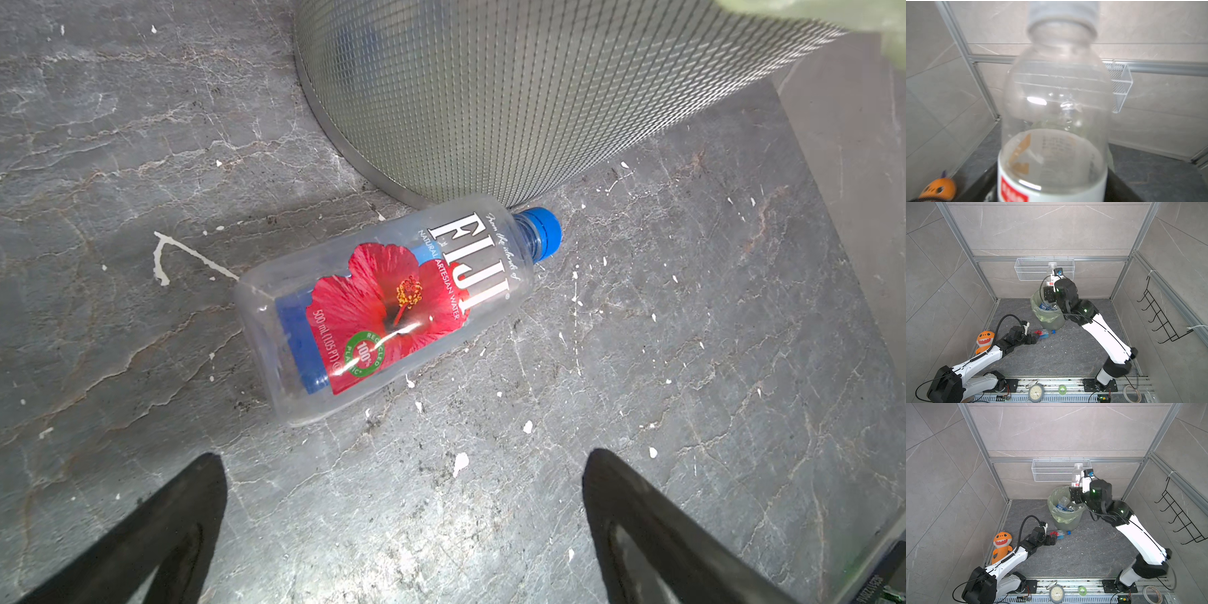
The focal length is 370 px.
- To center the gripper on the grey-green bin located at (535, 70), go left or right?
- right
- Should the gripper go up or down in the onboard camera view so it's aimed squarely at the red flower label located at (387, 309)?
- up
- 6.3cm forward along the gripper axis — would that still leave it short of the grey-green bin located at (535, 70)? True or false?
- true
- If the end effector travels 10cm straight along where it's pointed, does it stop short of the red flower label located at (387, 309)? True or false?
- false
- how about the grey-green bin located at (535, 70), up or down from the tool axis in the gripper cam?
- up
